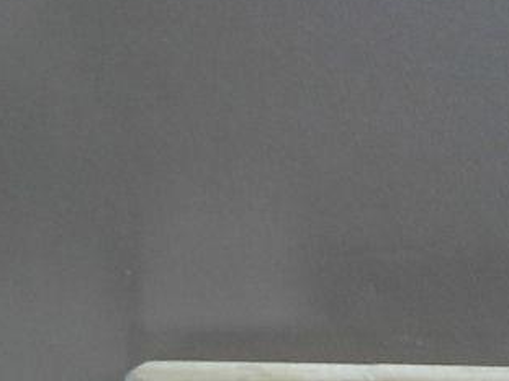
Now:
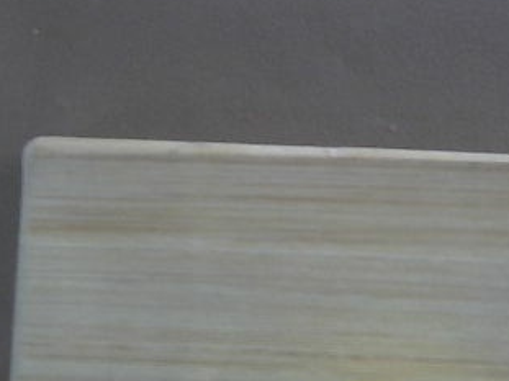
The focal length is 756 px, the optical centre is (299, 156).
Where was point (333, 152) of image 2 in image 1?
[370, 377]
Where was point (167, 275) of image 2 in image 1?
out of view
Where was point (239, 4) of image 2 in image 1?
[290, 244]
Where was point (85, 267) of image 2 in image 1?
out of view
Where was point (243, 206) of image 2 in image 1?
out of view
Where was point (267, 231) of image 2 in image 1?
out of view
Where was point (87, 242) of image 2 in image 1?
out of view
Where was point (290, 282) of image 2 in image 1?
out of view
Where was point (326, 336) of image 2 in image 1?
out of view
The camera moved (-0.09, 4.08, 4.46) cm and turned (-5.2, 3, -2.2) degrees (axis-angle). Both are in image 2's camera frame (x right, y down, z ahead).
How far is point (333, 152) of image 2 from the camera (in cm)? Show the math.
In image 1: (370, 377)
Lens distortion: small
With the camera's turn undone = (370, 377) rotated by (5.2, -3, 2.2) degrees = (322, 305)
Parallax in y = 305 - 152 = 153 px
Pixels from centre = 305 - 156 = 149 px
Depth = (focal length * move down - pixels from centre * move ahead) / parallax = (756 * 4.08 - 149 * 4.46) / 153 = (3084.48 - 664.54) / 153 = 2419.94 / 153 = 15.8 cm
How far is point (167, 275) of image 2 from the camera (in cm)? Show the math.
In image 1: out of view, so can't triangulate
Depth ≈ 15.7 cm
